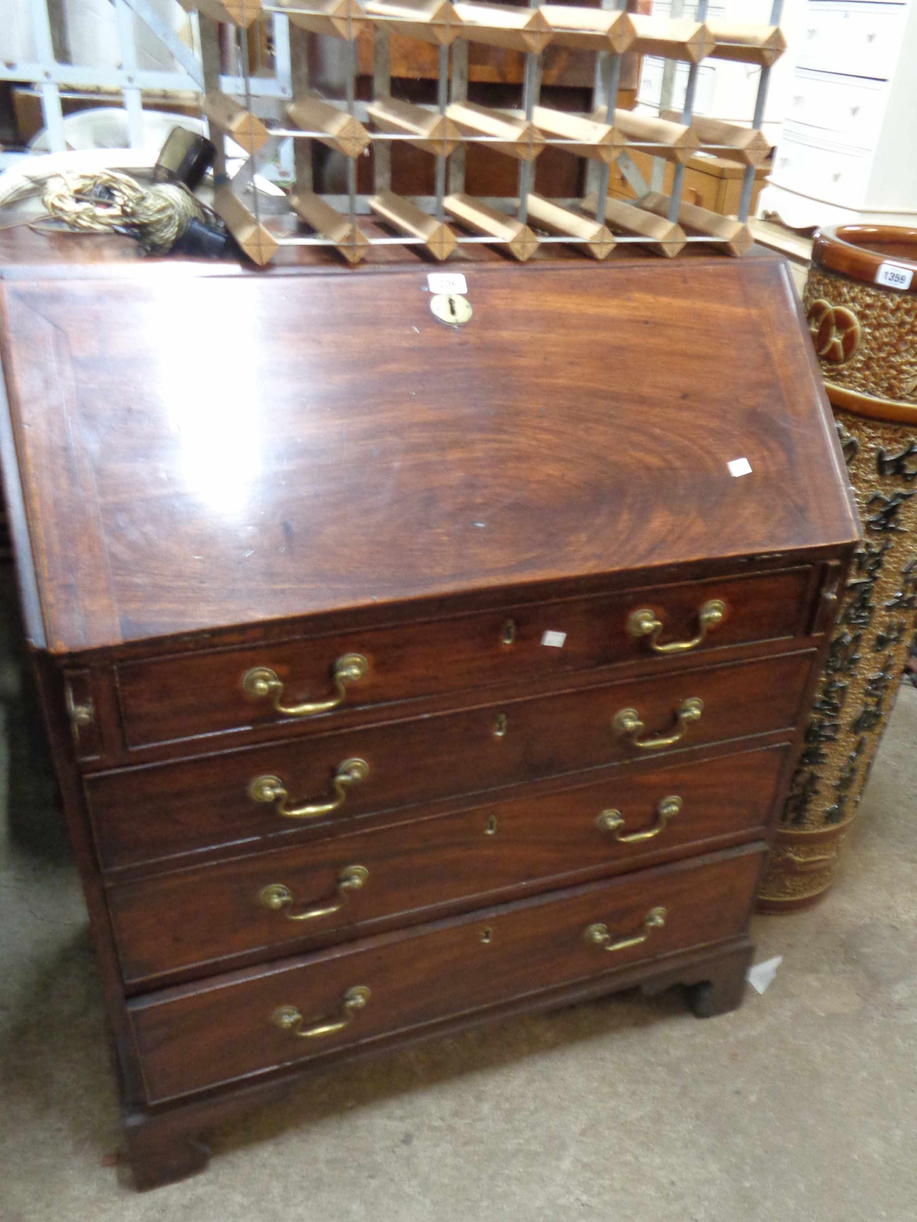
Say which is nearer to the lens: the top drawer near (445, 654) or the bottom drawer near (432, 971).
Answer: the top drawer
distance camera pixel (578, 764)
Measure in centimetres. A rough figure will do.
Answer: around 167 centimetres
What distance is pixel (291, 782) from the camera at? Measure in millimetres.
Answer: around 1516 millimetres
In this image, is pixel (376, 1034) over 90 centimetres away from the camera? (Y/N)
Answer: Y
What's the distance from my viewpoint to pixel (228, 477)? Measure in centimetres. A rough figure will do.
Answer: around 142 centimetres
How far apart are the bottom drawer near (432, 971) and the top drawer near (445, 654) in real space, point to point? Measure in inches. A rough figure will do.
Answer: around 19 inches
